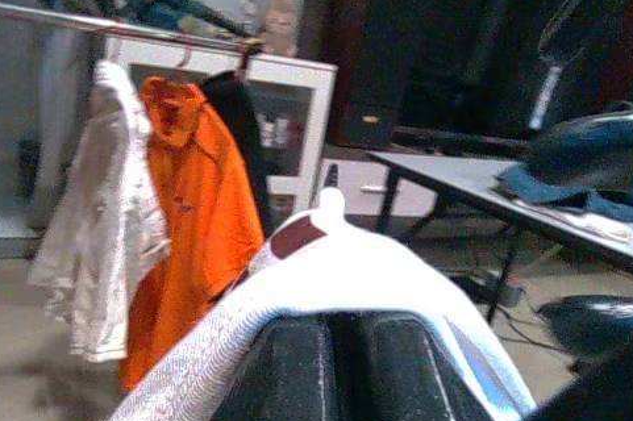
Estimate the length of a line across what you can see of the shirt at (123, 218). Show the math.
Actual size ≈ 17.2 cm
Edge pixels: (62, 199), (165, 232)
Apparent size = √((165 - 62)² + (232 - 199)²) = 108 px
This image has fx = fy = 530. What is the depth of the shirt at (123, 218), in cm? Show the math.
Distance from the camera = focal length × actual size / apparent size = 530 × 17.2 / 108 = 84.4 cm
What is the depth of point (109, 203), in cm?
83.4
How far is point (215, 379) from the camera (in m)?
0.08
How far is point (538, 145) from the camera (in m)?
0.15
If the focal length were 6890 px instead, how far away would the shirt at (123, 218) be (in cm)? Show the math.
Distance from the camera = focal length × actual size / apparent size = 6890 × 17.2 / 108 = 1097.3 cm
